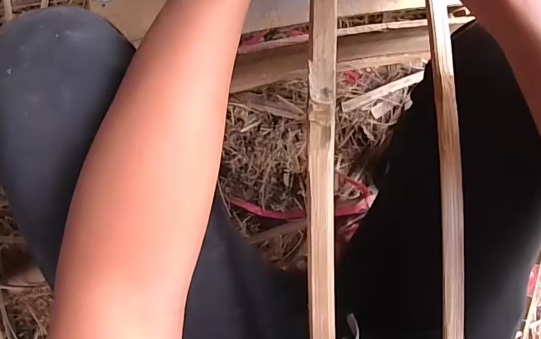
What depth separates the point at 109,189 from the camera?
209 millimetres

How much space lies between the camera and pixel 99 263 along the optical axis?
0.198 metres

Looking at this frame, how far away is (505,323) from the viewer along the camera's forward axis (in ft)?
1.092

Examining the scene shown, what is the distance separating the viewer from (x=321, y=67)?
0.293 m

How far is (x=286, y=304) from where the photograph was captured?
39.8 centimetres

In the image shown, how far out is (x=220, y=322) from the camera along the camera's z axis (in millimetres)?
328

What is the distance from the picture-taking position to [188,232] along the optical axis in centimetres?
24.2

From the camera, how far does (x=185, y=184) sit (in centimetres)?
23.9

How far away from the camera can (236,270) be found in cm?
35.9
